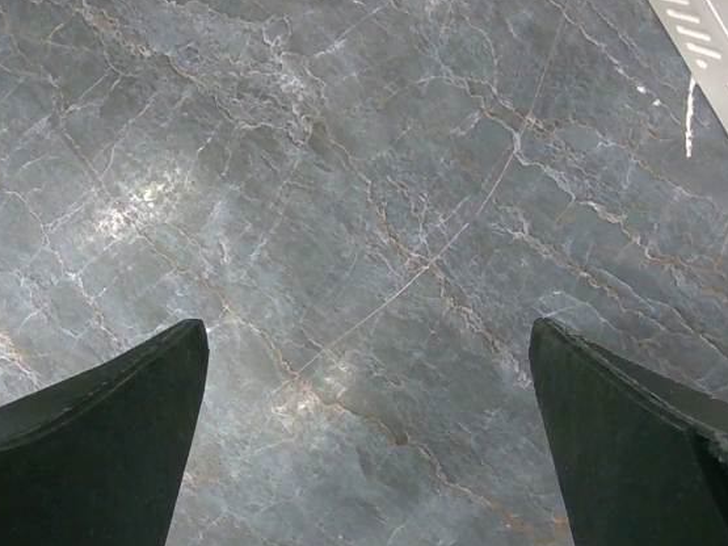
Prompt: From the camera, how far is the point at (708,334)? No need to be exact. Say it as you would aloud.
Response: One hundred ninety-two millimetres

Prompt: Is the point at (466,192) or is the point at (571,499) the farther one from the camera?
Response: The point at (466,192)

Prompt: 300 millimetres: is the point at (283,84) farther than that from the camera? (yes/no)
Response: No

